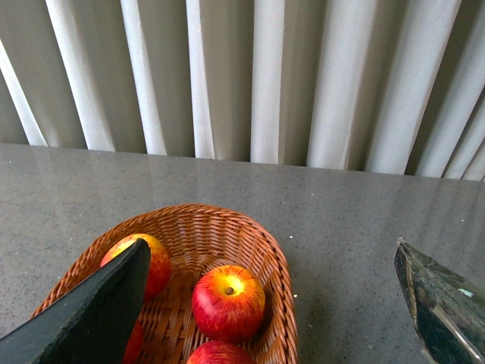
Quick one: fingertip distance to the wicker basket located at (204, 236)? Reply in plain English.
The gap is 328 mm.
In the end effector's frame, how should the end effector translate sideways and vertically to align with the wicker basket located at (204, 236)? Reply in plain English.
It's 60 mm left and 202 mm down.
